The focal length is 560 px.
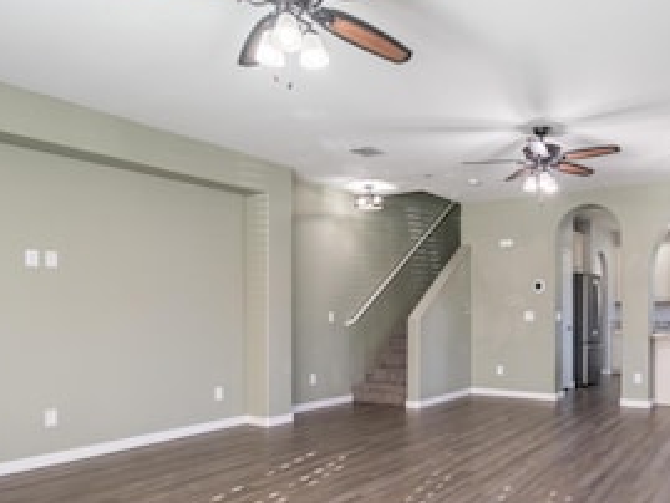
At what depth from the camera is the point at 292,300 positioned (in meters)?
7.25

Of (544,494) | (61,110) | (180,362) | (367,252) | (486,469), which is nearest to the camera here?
(544,494)

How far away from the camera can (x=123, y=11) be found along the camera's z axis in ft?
12.0

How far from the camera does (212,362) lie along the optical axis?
21.2ft

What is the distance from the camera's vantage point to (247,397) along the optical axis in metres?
6.76

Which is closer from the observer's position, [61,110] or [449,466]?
[449,466]

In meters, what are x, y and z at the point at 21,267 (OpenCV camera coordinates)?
(-2.46, 0.19, 5.24)

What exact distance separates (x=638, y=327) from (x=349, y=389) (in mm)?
4162

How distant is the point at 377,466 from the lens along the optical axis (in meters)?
4.53

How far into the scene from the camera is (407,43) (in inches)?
146

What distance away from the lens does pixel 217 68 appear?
4.33 m

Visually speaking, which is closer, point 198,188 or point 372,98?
point 372,98

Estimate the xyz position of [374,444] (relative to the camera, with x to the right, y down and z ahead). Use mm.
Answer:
(443, 1910, 5329)

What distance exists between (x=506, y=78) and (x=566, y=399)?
5.26 metres

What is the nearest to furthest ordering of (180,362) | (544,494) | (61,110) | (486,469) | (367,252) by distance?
(544,494) < (486,469) < (61,110) < (180,362) < (367,252)

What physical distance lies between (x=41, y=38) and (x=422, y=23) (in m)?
2.42

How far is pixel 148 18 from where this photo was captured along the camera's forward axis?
3714 millimetres

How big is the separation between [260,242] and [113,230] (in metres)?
1.53

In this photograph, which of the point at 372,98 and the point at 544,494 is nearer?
the point at 544,494

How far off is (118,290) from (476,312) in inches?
193

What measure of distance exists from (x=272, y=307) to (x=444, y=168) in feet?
8.55

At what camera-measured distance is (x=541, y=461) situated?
4379mm

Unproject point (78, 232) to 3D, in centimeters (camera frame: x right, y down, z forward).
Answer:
(-217, -11, 561)
